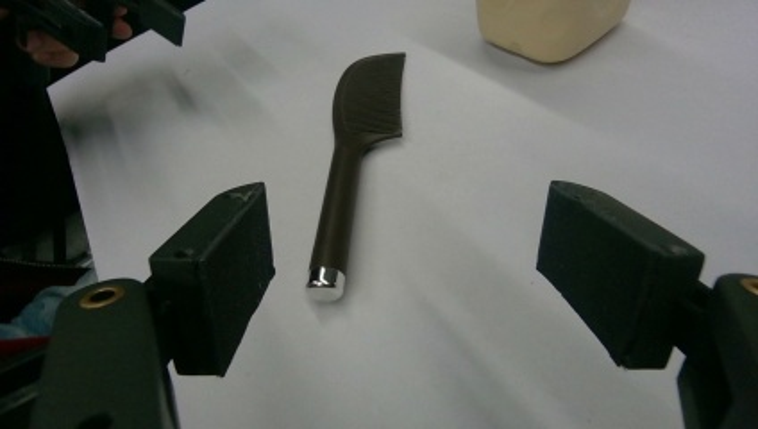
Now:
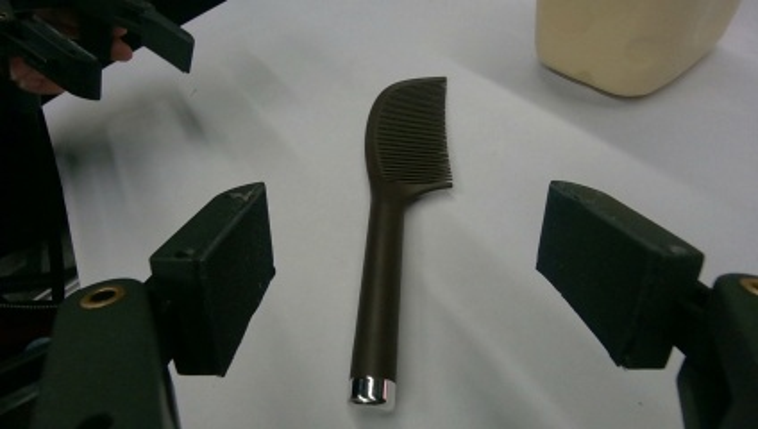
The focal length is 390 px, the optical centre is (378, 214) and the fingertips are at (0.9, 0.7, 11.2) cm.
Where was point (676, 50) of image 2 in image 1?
[583, 21]
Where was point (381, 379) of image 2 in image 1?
[333, 269]
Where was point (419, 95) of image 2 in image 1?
[381, 67]
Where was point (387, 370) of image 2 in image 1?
[338, 263]
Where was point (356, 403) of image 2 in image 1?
[311, 286]
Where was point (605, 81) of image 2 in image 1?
[530, 50]
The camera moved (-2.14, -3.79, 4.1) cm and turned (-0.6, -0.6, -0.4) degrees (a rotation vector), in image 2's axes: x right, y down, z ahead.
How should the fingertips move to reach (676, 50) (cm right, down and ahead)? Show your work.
Same point in image 1: (583, 21)
Lens distortion: small
Corrected for the turn = (583, 21) rotated by (0.6, 0.6, 0.4) degrees = (591, 16)
Disparity in x = 591 - 676 = -85 px
Pixels from centre = 591 - 378 = 213 px
Depth = (focal length * move right - pixels from centre * move ahead) / disparity = (390 * (-2.14) - 213 * 4.1) / (-85) = (-834.6 - 873.3) / (-85) = -1707.9 / (-85) = 20.1 cm
Right of the camera = (x - centre x) * depth / focal length = (676 - 378) * 20.1 / 390 = 15.4 cm
Down from the camera = (y - centre y) * depth / focal length = (50 - 214) * 20.1 / 390 = -8.5 cm
From the fingertips = (right, down, depth) - fingertips = (15.4, -8.5, 20.1) - (0.9, 0.7, 11.2) = (14.5, -9.2, 8.9) cm
Between the fingers? no
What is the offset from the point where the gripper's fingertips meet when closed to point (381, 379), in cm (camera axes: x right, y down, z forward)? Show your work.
Same point in image 1: (333, 269)
Lens distortion: small
Corrected for the turn = (333, 269) rotated by (0.6, 0.6, 0.4) degrees = (337, 264)
Disparity in y = 264 - 379 = -115 px
Pixels from centre = 264 - 214 = 50 px
Depth = (focal length * move down - pixels from centre * move ahead) / disparity = (390 * (-3.79) - 50 * 4.1) / (-115) = (-1478.1 - 205) / (-115) = -1683.1 / (-115) = 14.6 cm
Right of the camera = (x - centre x) * depth / focal length = (381 - 378) * 14.6 / 390 = 0.1 cm
Down from the camera = (y - centre y) * depth / focal length = (379 - 214) * 14.6 / 390 = 6.2 cm
From the fingertips = (right, down, depth) - fingertips = (0.1, 6.2, 14.6) - (0.9, 0.7, 11.2) = (-0.8, 5.5, 3.4) cm
Between the fingers? no
